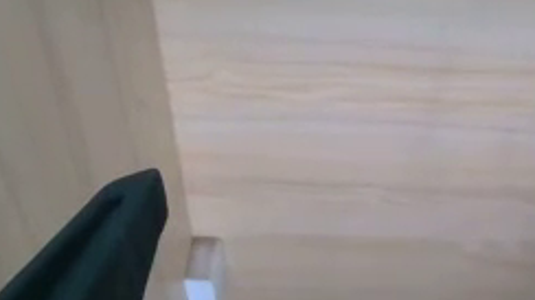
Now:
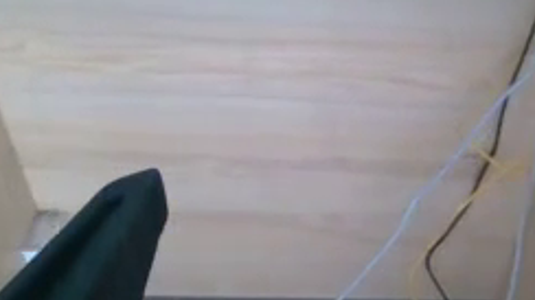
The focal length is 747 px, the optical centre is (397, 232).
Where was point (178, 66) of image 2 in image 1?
[368, 96]
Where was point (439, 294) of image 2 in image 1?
out of view
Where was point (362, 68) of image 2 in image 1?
out of view
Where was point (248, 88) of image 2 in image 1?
[434, 118]
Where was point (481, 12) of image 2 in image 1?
out of view
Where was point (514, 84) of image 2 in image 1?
out of view
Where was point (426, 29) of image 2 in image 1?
out of view
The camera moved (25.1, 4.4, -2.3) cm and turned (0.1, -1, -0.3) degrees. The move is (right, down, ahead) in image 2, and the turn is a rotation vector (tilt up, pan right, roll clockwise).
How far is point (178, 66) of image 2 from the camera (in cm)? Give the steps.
In image 1: (368, 96)
Lens distortion: small
Corrected for the turn = (368, 96) rotated by (-0.1, 1, 0.3) degrees = (382, 97)
Parallax in x = 382 - 178 = 204 px
Pixels from centre = 382 - 397 = -15 px
Depth = (focal length * move right - pixels from centre * move ahead) / parallax = (747 * 25.1 - (-15) * (-2.3)) / 204 = (18749.7 - 34.5) / 204 = 18715.2 / 204 = 91.7 cm
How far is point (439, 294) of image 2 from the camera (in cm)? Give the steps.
In image 1: out of view, so can't triangulate
Depth by eye ~ 124.7 cm
